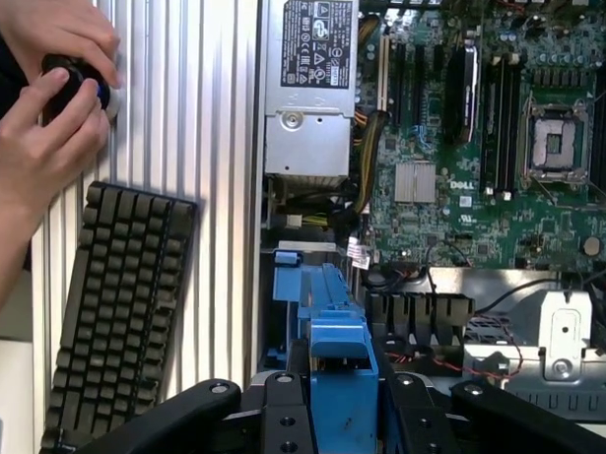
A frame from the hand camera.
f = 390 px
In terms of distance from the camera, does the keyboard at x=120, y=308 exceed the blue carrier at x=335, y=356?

Yes.

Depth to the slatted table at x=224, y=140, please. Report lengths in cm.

Close to 46.2 cm.

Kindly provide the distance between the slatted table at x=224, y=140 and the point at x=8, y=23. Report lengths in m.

The distance is about 0.239 m.

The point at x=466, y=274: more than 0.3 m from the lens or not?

Yes.

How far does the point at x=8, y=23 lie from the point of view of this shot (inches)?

15.5 in, roughly.

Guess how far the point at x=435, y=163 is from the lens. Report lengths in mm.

Its depth is about 435 mm.

